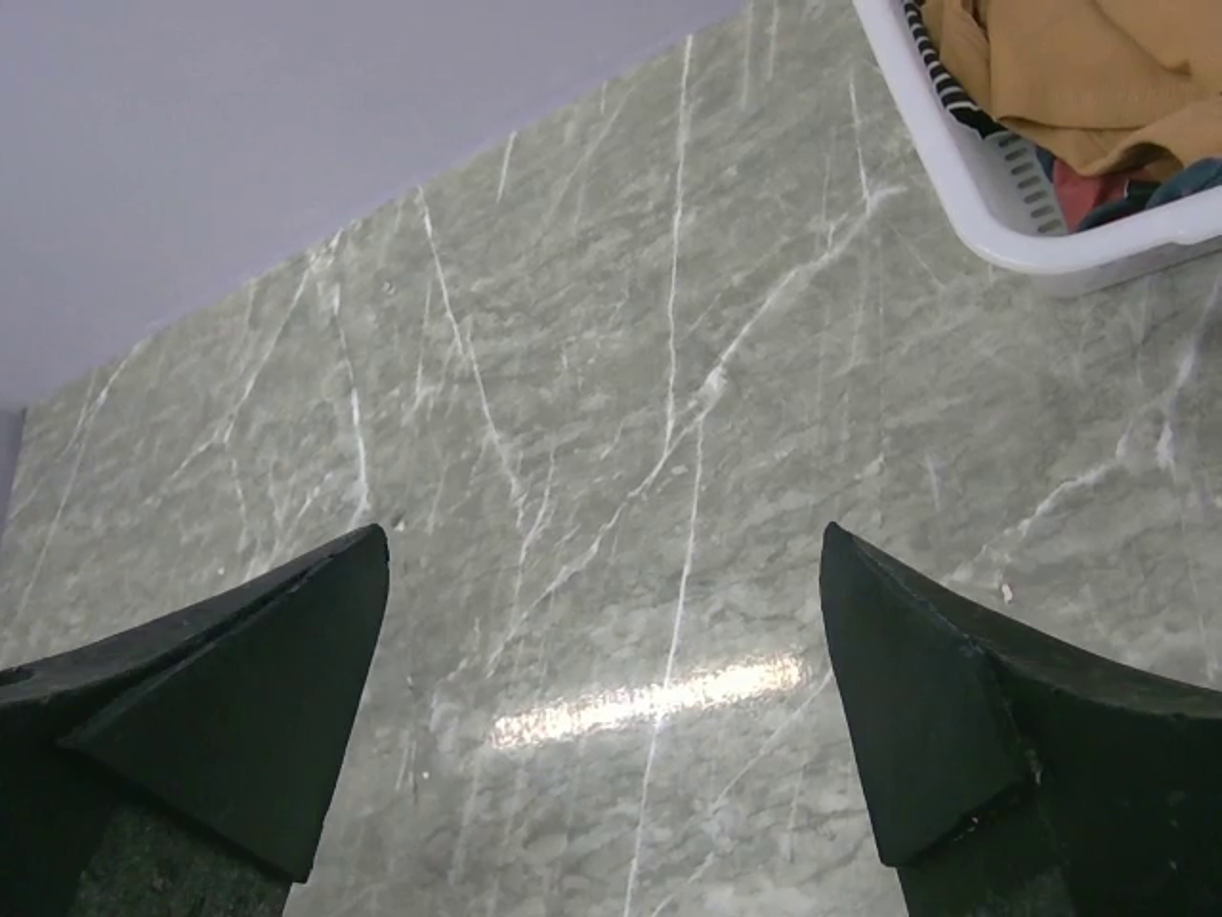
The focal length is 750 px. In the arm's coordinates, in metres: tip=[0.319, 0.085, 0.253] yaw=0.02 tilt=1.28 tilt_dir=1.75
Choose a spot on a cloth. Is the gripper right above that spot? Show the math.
Cloth: at (1104, 81)
Going straight down, the gripper lands at: (858, 661)
Gap right in the picture ≈ 0.147 m
Gap up in the picture ≈ 0.250 m
Picture right, in the arm's axes = (cos(yaw), sin(yaw)) = (cos(0.02), sin(0.02)) = (1.000, 0.020)
Picture up, in the arm's axes = (-sin(yaw), cos(yaw)) = (-0.020, 1.000)
Move = gap right × picture right + gap up × picture up = 0.147 × (1.000, 0.020) + 0.250 × (-0.020, 1.000) = (0.142, 0.253) m
Goal = tip + move = (0.319, 0.085) + (0.142, 0.253) = (0.461, 0.338) m
Length of the move = √(0.142² + 0.253²) = 0.290 m
Lined up (within 0.02 m)? 0.290 ≥ 0.02, so no
